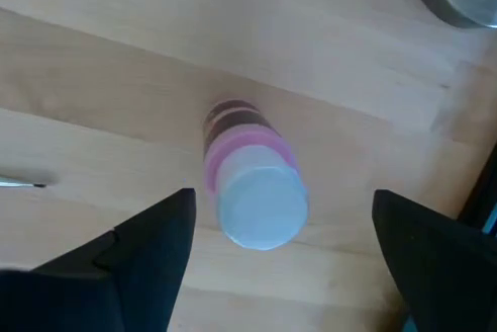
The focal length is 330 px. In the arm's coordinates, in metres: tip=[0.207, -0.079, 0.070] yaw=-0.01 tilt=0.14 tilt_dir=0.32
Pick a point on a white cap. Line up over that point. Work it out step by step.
White cap: at (258, 199)
Spot straight below the gripper: (288, 203)
Error right in the image: about -0.012 m
Error up in the image: about 0.009 m
Image right, in the arm's axes = (cos(yaw), sin(yaw)) = (cos(-0.01), sin(-0.01)) = (1.000, -0.010)
Image up, in the arm's axes = (-sin(yaw), cos(yaw)) = (0.010, 1.000)
Move = error right * image right + error up * image up = -0.012 * (1.000, -0.010) + 0.009 * (0.010, 1.000) = (-0.012, 0.009) m
Target = tip + move = (0.207, -0.079) + (-0.012, 0.009) = (0.195, -0.070) m
Length of the move = sqrt((-0.012)^2 + 0.009^2) = 0.015 m
Lined up before moving (within 0.02 m)? 0.015 < 0.02, so yes
